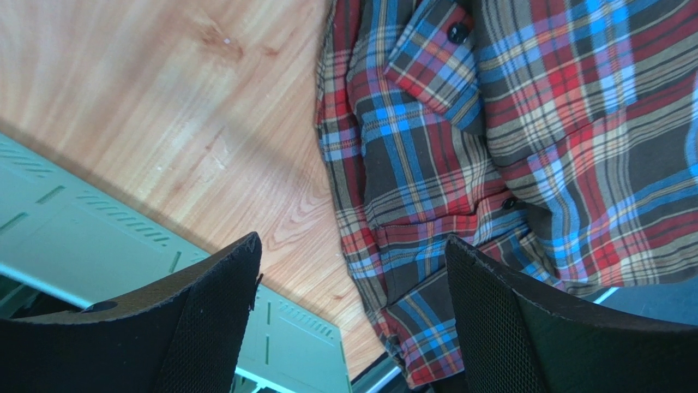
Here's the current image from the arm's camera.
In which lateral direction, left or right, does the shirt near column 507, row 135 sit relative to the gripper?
right
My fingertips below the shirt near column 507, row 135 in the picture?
yes
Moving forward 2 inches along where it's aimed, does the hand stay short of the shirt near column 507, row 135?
yes
